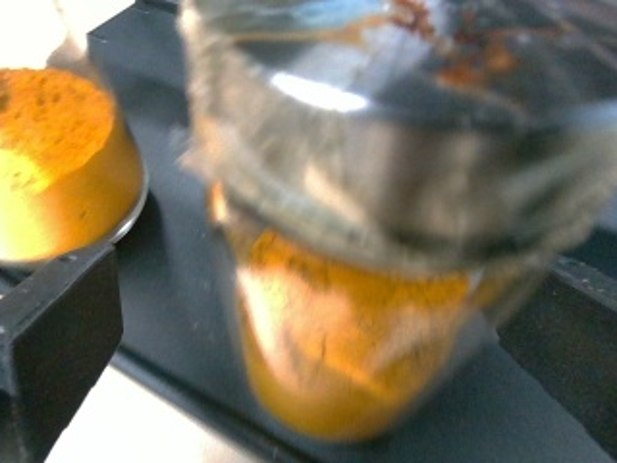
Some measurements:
How far into the scene is the surface at (56, 244), counting from the camera?
12.6 centimeters
What's the camera depth reading for the surface at (508, 381)?
12.9 centimeters
Which is nearer to us in this shot, the surface at (81, 137) or the surface at (134, 211)?
The surface at (81, 137)
How far does the surface at (444, 425) lie from the point of view of this shot?
12.0 centimeters
depth from camera for the surface at (39, 230)
12.0 centimeters
Depth to the surface at (201, 307), please.
13.8 centimeters
